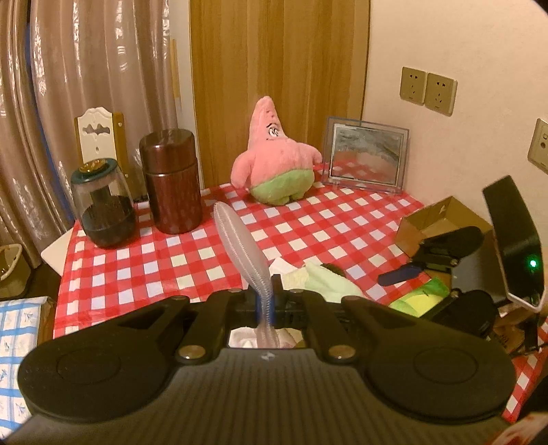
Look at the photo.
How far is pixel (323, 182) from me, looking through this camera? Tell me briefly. Its depth is about 64.6 cm.
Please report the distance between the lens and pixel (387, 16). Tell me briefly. 48.0 cm or so.
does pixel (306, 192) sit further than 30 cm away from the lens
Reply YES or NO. YES
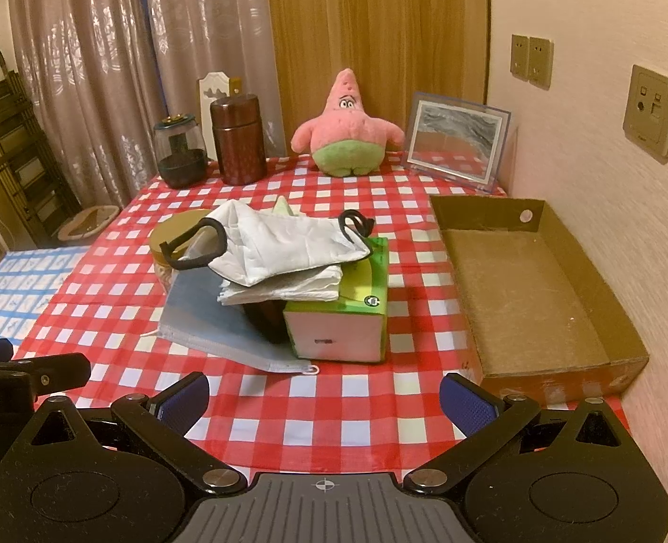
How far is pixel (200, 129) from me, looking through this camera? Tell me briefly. Its depth is about 76.5 cm.
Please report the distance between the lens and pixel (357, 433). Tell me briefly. 30.7 cm or so.
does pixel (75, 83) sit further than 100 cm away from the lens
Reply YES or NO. YES
